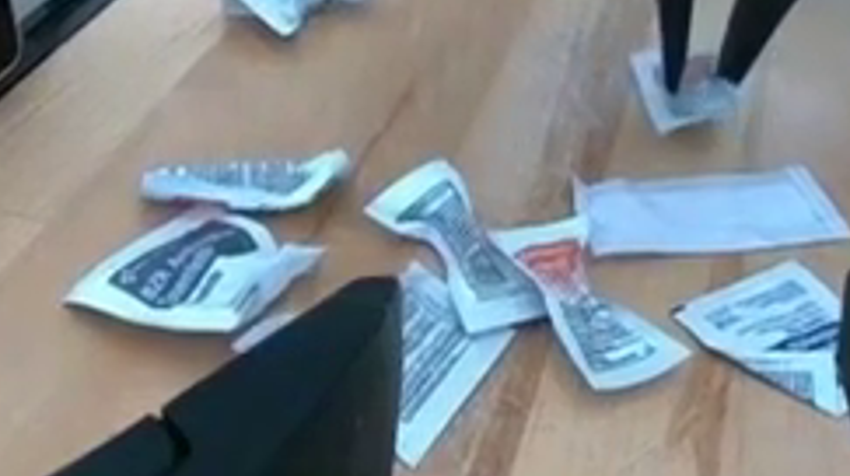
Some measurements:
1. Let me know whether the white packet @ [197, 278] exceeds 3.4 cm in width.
Yes
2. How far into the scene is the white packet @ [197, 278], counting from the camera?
29.1 cm
